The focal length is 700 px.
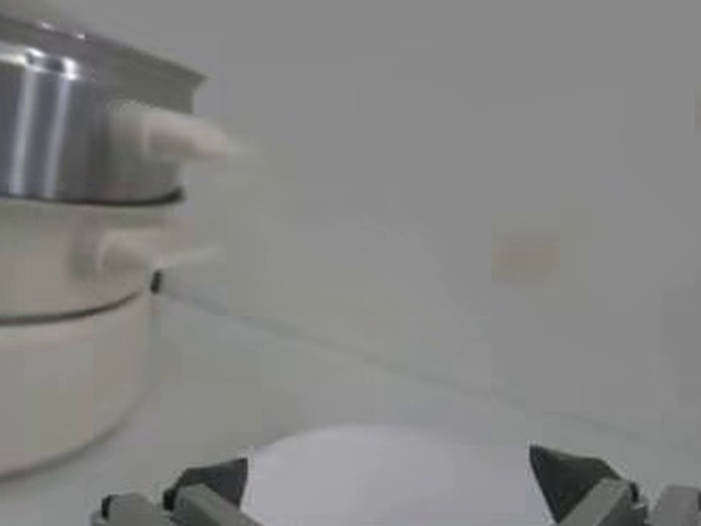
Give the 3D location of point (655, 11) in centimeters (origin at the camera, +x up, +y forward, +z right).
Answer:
(21.8, 61.4, 26.5)

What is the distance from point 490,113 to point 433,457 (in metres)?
0.33

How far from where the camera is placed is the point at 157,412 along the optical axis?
0.47 metres

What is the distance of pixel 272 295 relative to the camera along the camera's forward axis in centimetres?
71.5

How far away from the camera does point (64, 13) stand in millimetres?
724

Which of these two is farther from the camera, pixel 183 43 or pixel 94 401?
pixel 183 43

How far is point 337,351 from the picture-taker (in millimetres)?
692

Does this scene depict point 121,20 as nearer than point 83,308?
No

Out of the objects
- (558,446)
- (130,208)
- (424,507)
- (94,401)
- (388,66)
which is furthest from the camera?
(388,66)

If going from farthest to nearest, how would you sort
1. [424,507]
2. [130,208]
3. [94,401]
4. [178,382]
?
[178,382] > [424,507] > [94,401] > [130,208]

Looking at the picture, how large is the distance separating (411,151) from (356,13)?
13.6 centimetres

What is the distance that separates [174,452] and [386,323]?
31.1 centimetres

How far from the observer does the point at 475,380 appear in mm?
689

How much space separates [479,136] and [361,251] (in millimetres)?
157

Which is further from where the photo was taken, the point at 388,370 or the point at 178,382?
the point at 388,370

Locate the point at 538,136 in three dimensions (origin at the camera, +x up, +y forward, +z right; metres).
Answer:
(0.115, 0.647, 0.173)

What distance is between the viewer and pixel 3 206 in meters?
0.30

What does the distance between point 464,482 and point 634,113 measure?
372 millimetres

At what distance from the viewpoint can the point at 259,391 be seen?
55.2 centimetres

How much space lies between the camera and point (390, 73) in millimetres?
664

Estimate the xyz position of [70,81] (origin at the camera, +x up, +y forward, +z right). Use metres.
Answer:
(0.078, 0.308, -0.121)

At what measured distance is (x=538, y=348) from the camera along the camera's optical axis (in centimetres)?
67.5

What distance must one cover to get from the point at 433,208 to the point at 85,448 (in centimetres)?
39.0
